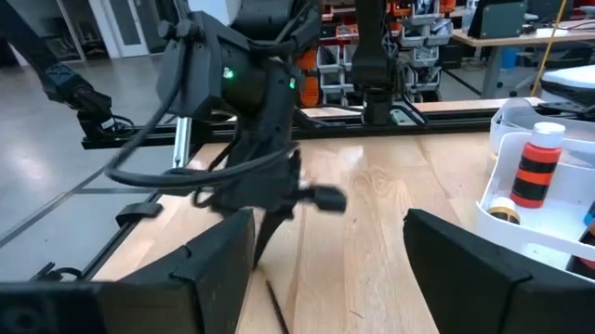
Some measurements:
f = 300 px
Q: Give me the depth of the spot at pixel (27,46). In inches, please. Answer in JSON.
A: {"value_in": 20.0}
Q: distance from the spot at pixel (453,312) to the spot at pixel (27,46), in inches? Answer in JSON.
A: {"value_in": 27.8}
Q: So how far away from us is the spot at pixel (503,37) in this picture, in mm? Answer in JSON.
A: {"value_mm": 1843}
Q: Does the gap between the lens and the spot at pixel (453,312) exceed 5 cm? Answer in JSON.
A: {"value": true}
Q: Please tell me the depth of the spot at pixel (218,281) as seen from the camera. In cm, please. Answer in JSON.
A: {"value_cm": 7.1}
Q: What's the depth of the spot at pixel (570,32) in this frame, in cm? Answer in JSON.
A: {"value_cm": 181.6}
